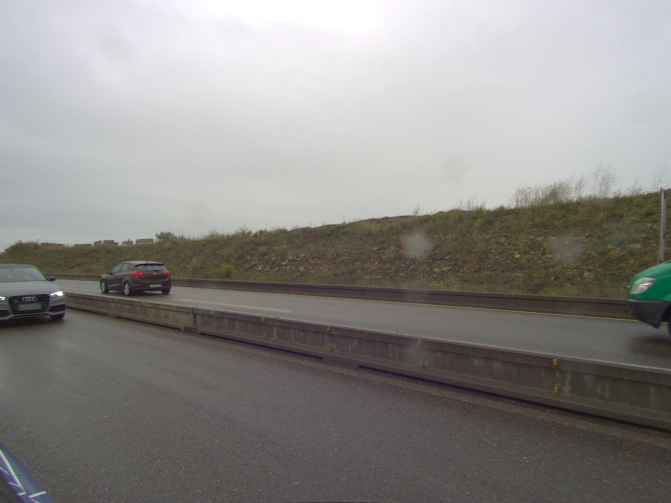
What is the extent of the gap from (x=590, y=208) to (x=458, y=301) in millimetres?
11257

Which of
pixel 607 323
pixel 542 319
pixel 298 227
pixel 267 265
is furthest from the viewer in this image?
pixel 298 227

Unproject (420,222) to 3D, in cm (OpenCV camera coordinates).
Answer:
(564, -188, 2773)

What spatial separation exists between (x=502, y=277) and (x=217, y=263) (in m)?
24.2

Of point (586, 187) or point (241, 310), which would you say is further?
point (586, 187)

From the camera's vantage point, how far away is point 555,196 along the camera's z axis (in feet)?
75.9

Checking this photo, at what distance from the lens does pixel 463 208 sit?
25484 mm

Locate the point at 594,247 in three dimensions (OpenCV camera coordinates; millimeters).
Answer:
(11200, -172, 18094)

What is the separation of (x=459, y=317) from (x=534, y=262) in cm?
1034

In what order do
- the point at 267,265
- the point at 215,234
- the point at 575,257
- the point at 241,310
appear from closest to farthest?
the point at 241,310
the point at 575,257
the point at 267,265
the point at 215,234

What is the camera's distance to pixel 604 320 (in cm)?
990

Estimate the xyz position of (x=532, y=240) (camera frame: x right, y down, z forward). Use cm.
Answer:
(961, -50, 2043)

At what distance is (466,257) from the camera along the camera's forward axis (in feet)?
69.9

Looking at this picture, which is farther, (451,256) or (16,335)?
(451,256)

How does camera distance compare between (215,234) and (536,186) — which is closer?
(536,186)

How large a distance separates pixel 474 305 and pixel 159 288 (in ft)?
37.0

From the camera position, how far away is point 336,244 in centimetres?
2959

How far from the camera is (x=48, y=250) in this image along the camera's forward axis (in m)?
70.5

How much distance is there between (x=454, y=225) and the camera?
2530 centimetres

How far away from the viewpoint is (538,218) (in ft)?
73.7

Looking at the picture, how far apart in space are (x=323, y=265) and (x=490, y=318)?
56.4 feet

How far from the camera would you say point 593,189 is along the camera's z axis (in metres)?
22.1

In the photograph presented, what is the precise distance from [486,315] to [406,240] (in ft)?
49.3
